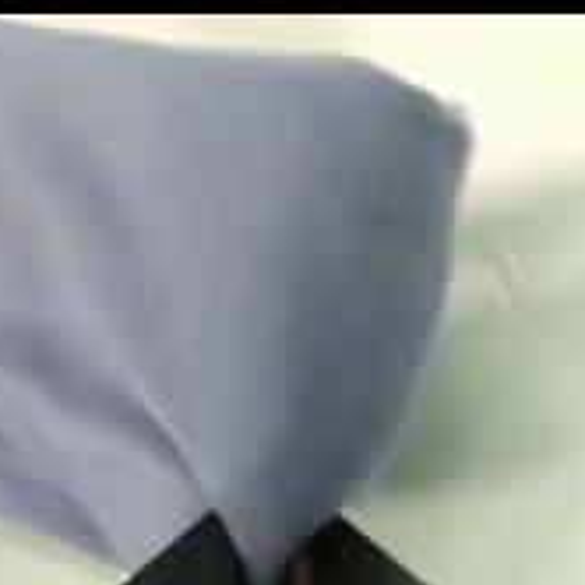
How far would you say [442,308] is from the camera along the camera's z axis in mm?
214

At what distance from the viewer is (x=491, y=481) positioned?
21.8 cm

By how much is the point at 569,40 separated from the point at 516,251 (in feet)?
0.158

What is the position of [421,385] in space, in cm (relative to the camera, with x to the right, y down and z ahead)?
(3.5, 2.6, 22.3)

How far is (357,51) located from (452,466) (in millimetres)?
113

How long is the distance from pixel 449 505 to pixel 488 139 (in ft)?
0.333

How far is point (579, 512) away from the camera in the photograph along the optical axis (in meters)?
0.206

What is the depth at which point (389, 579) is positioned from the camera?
0.450ft

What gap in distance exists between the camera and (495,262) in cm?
20.3

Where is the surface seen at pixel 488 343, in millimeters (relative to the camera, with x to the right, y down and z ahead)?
(50, 13, 210)

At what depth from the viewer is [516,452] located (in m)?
0.212

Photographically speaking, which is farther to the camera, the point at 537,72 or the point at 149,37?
the point at 149,37

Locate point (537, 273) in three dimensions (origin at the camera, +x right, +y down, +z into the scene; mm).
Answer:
(59, -5, 197)

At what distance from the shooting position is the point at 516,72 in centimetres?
18.6

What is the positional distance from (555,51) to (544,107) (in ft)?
0.039

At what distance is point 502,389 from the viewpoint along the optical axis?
0.211 m

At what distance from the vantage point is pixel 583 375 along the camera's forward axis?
0.197 meters
